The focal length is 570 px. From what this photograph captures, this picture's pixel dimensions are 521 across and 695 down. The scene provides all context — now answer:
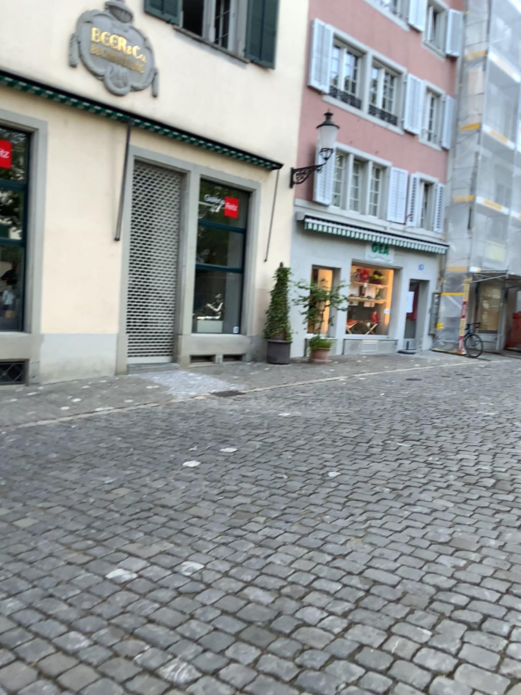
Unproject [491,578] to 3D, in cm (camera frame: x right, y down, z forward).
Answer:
(113, 115, 283)

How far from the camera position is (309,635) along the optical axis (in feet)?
7.73

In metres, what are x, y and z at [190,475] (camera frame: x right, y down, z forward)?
(-0.58, 1.05, 4.65)

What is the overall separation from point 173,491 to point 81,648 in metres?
1.93

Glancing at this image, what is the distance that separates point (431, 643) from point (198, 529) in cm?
162

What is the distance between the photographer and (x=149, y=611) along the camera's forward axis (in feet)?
8.44

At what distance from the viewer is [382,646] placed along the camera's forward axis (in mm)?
2270

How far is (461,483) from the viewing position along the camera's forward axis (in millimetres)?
4312

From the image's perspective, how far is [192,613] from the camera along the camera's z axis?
8.34 ft

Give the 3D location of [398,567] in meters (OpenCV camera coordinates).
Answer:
(0.70, 1.14, 2.94)

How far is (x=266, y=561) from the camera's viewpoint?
119 inches

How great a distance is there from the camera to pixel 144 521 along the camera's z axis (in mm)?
3650

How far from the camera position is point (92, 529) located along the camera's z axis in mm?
3527

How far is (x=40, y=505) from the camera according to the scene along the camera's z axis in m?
3.94
